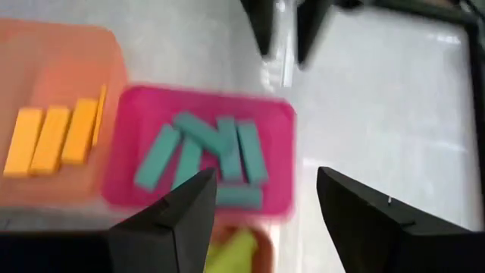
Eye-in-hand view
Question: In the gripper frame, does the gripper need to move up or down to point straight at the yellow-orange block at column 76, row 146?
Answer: down

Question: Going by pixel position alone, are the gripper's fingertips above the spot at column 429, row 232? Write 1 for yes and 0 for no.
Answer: 1

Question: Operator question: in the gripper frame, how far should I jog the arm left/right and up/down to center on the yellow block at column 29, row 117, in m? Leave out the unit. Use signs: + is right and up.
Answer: -0.257, -0.022

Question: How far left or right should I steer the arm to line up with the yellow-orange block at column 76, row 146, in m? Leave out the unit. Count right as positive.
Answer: -0.198

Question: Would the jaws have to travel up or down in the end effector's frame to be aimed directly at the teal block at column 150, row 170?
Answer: down

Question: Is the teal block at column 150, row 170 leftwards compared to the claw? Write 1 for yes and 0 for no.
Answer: 1

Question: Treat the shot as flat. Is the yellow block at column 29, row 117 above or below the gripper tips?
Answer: above

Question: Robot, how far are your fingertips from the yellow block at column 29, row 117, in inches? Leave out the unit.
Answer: 12.2

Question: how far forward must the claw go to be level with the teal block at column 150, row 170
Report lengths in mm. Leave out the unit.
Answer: 158

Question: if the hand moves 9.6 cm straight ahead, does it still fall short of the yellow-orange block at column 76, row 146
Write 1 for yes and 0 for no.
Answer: 1

